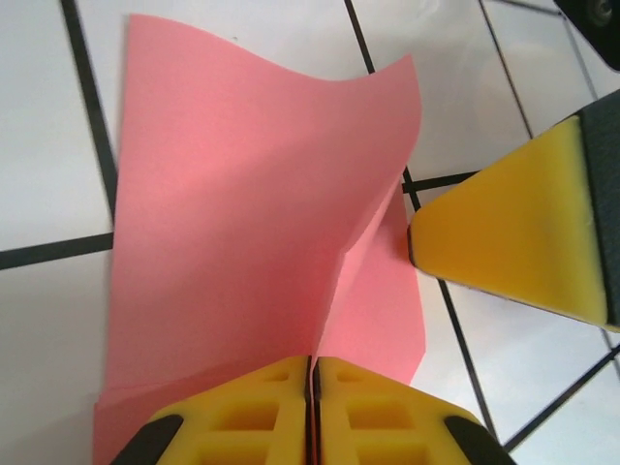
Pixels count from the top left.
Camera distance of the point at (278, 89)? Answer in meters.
0.125
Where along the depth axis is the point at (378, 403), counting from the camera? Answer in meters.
0.070
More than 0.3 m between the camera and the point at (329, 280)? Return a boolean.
false
